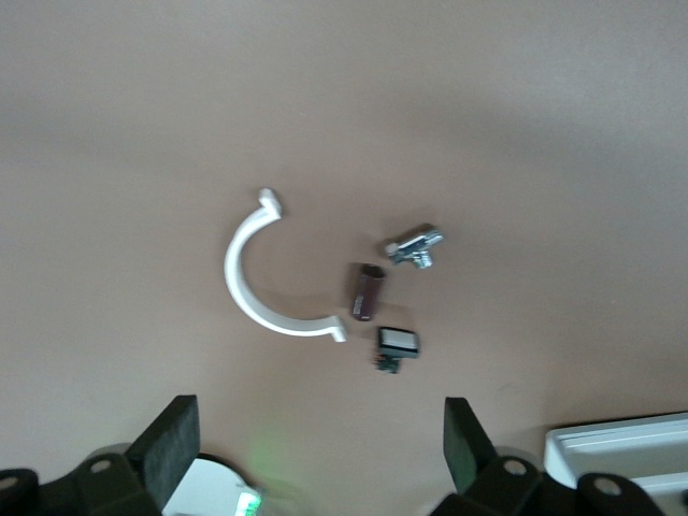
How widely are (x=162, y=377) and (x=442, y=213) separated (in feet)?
1.380

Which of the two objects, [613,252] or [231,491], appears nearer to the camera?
[613,252]

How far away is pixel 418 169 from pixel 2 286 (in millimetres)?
499

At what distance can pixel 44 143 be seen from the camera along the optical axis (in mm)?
410

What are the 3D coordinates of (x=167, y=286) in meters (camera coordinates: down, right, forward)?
(0.028, -0.212, 0.489)

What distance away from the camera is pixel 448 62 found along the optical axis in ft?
1.245

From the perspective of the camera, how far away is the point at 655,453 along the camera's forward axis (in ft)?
1.926

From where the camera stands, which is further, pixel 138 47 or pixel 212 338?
pixel 212 338

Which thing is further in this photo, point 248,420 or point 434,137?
point 248,420

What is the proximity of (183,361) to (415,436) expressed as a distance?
13.71 inches

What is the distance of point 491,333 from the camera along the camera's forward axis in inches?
20.72

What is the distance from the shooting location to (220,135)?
0.408 m

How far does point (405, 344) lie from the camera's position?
1.644 feet

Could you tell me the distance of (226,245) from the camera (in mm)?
465

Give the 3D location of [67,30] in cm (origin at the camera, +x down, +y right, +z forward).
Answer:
(-20.4, -24.7, 36.4)

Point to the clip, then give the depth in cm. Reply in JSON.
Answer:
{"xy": [252, 295], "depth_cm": 49.3}

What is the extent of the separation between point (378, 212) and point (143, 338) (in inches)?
13.25

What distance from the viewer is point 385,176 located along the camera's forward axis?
16.91 inches
